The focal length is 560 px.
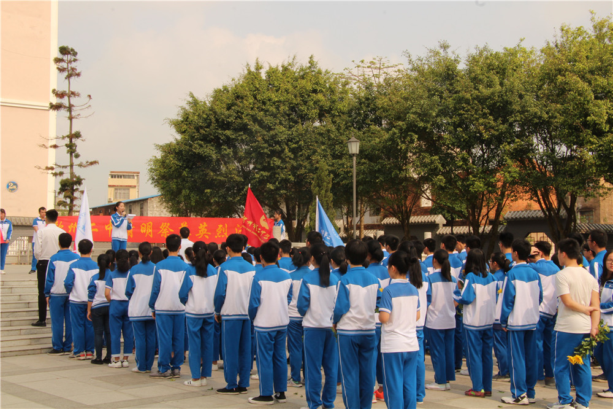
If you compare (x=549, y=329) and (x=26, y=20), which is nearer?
(x=549, y=329)

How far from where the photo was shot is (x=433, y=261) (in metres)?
7.19

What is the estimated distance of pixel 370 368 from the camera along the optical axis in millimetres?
5453

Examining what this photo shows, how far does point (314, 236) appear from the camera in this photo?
7.75m

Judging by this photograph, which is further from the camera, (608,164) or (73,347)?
(608,164)

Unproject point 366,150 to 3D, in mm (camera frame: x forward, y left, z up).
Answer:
(22328, -2404, 2182)

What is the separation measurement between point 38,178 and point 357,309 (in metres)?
29.4

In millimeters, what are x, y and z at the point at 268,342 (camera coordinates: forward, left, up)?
(6316, 436, -1566)

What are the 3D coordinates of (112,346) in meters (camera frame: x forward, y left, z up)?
(8.23, 2.88, -2.10)

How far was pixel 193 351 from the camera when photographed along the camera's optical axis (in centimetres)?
705

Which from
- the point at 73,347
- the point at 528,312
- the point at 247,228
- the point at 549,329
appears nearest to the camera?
the point at 528,312

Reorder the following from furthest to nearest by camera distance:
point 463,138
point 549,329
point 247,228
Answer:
point 463,138, point 247,228, point 549,329

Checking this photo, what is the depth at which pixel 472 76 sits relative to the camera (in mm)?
19688

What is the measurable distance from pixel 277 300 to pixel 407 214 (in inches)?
852

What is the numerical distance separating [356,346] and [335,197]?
19953 mm

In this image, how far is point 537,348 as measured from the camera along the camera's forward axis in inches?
273

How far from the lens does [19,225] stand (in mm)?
25094

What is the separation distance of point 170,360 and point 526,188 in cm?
1720

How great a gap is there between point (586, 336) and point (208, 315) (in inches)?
175

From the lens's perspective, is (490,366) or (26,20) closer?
(490,366)

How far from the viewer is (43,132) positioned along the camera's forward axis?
30.8 meters

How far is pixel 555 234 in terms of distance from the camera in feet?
71.5

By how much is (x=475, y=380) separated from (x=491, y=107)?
46.9 feet
